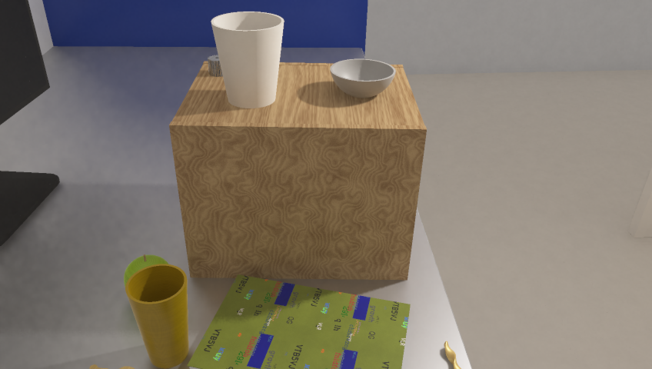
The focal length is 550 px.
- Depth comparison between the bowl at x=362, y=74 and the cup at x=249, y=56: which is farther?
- The bowl
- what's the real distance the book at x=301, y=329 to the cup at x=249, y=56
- About 0.340 m
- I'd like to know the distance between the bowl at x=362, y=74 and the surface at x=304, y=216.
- About 0.222 m
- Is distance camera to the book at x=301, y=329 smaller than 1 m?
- Yes
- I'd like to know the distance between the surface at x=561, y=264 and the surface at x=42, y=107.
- About 1.973 m
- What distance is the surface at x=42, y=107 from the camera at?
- About 1.278 m
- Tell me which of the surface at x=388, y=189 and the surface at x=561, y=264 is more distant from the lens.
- The surface at x=561, y=264
